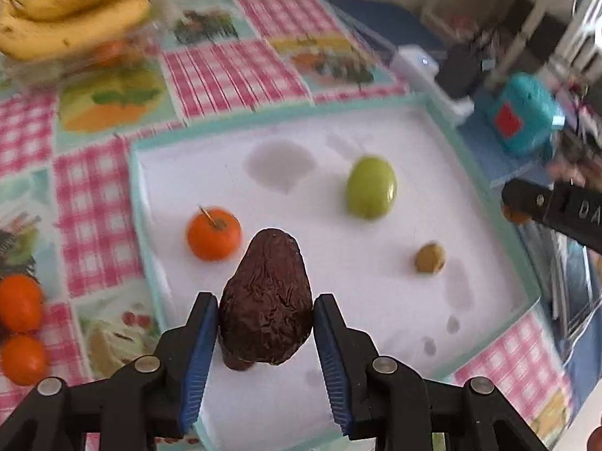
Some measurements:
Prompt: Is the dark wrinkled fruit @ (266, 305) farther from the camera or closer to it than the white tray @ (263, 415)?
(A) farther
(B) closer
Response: B

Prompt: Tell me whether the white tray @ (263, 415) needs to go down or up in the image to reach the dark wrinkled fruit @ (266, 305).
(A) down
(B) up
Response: B

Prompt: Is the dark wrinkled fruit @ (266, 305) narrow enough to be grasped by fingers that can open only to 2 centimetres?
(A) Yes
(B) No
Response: B

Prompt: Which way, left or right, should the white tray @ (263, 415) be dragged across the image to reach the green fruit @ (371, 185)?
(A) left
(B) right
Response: B

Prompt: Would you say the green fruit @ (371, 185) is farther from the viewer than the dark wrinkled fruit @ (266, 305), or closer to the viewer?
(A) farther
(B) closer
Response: A

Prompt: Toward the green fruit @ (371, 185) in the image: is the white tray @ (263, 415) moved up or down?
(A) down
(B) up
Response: B

